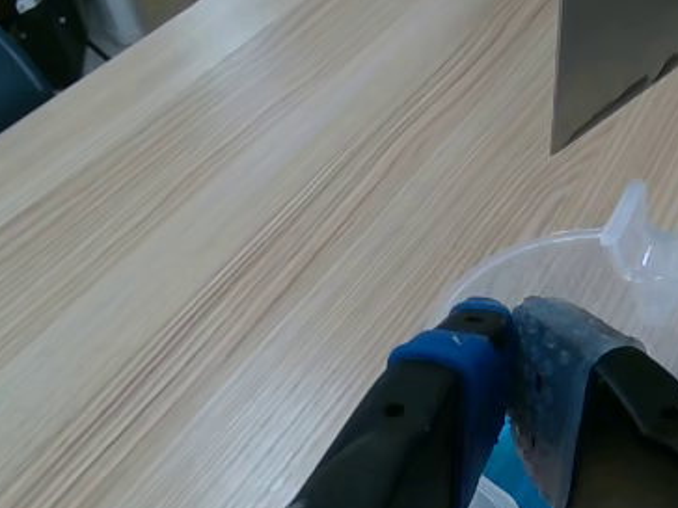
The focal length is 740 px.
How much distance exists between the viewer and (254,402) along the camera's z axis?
0.921ft

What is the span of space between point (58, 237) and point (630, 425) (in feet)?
1.121

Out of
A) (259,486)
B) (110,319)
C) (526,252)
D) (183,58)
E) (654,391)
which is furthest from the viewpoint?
(183,58)

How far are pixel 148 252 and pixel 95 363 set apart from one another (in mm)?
67

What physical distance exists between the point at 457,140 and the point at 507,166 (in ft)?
0.115

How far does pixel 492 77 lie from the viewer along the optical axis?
428 mm

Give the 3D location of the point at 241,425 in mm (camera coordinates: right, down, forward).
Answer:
(-36, 64, 274)

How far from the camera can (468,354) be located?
0.095 meters

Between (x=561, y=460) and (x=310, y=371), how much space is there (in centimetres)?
19.4

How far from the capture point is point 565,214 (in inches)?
13.07

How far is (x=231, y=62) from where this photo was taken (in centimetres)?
48.6

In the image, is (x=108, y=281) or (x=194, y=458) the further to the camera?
(x=108, y=281)

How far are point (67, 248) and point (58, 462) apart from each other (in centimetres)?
12.5

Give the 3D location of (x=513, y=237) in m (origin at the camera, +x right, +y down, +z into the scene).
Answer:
(0.078, -0.008, 0.326)

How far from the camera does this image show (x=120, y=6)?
2259mm

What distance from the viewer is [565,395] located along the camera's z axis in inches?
3.80

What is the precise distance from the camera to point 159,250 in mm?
358

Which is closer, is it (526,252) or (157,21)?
(526,252)

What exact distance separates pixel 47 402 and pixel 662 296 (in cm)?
23.3

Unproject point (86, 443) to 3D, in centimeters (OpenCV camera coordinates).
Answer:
(-9.3, 7.1, 28.0)

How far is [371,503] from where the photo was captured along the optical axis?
7.0cm

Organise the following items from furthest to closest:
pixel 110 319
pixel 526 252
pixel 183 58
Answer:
pixel 183 58 → pixel 110 319 → pixel 526 252

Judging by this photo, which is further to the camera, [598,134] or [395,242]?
[598,134]
